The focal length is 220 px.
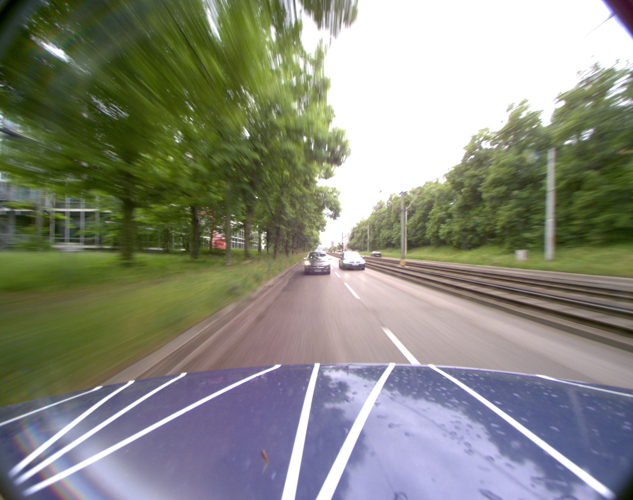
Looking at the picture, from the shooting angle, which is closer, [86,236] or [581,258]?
[581,258]

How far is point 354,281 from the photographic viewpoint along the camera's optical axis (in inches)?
449

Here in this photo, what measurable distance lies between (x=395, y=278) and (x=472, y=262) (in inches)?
781

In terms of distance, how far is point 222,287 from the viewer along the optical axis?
6.52 m

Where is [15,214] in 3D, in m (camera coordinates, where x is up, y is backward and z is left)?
(4.27, -25.42, 34.60)

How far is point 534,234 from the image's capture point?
22643 mm

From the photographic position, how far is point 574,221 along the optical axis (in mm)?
18477

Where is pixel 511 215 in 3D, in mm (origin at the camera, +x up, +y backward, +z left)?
(3875, -23605, -20580)

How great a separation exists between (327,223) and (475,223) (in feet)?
67.9

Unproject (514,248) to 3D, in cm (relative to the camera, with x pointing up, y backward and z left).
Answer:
(37, -2403, -2125)

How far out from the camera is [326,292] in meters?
8.85

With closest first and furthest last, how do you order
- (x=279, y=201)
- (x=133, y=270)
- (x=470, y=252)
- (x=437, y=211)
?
(x=133, y=270)
(x=279, y=201)
(x=470, y=252)
(x=437, y=211)

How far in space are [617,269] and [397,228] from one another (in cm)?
4091

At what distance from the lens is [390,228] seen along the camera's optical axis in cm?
6700

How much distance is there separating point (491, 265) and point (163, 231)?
36.7 metres

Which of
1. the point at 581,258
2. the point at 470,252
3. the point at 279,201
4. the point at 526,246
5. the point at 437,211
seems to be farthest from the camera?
the point at 437,211

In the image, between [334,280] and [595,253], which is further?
[595,253]

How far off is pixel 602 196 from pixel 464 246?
1540cm

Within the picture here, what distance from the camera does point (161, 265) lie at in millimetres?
14957

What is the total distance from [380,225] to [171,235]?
2384 inches

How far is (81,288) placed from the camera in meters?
7.62

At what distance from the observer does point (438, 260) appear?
1327 inches

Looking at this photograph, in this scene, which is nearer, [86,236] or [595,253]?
[595,253]
